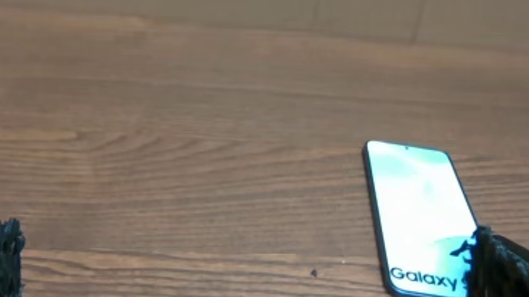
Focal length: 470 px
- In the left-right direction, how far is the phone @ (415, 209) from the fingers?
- That's 123 mm to the right.
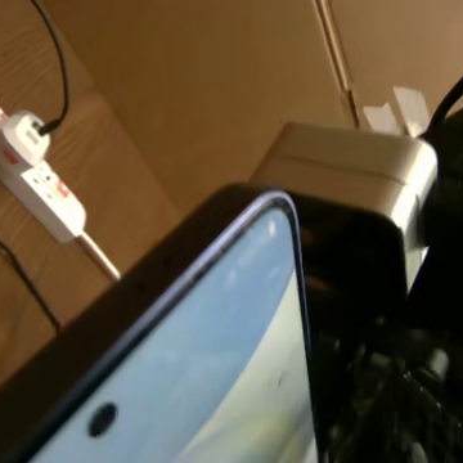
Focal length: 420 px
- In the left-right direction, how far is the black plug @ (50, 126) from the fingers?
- That's 203 mm to the left.
